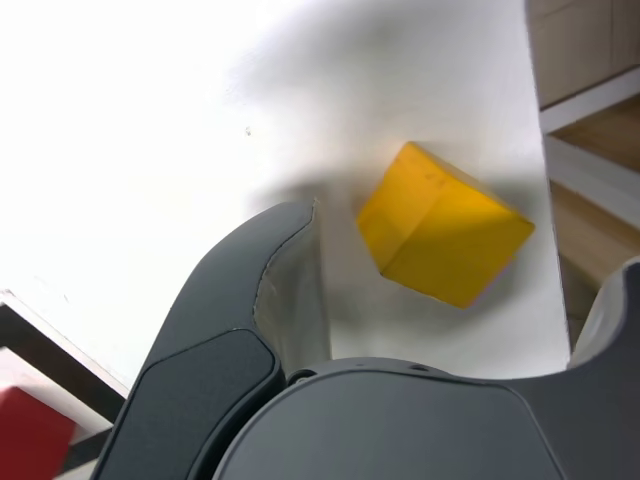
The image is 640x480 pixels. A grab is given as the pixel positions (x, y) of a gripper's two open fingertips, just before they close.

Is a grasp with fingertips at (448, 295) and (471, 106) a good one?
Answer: Yes

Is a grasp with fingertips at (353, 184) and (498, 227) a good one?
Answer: Yes

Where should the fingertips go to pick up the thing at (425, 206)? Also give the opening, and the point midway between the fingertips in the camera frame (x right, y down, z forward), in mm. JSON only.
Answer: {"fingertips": [[404, 289], [447, 112]], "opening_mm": 78, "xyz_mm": [43, -12, 157]}

